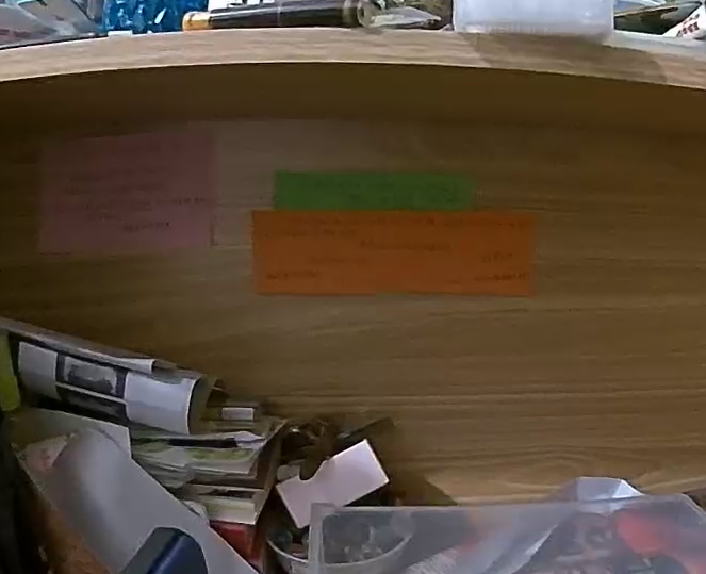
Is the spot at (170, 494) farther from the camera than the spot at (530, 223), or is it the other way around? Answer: The spot at (530, 223)
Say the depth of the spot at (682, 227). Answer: 47.2 cm
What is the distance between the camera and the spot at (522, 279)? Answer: 48.3 cm
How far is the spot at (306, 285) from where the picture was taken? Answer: 48.6 cm
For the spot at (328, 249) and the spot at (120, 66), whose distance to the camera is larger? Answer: The spot at (328, 249)
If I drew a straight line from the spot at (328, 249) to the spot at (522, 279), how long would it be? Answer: 14.7 cm
